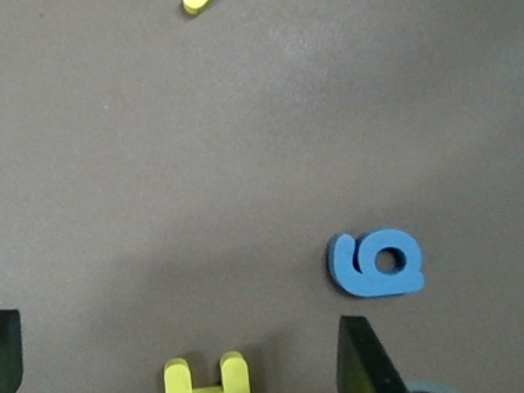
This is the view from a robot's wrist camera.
<question>State the gripper-frame displacement from the fingertips to the small blue foam letter at (353,267).</question>
<answer>2.4 inches right; 0.5 inches up; 1.2 inches forward</answer>
